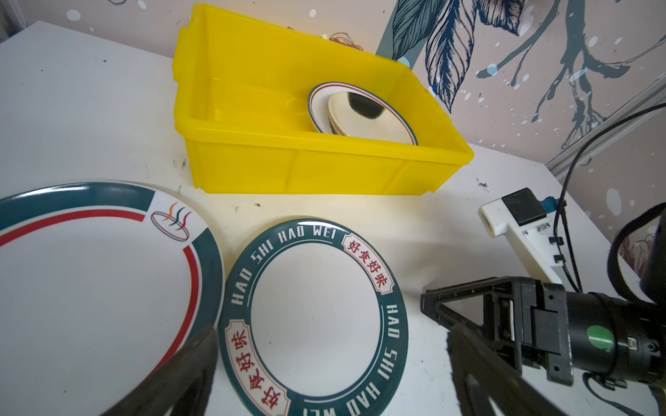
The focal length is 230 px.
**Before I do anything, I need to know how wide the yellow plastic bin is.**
34.9cm.

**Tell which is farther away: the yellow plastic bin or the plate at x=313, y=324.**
The yellow plastic bin.

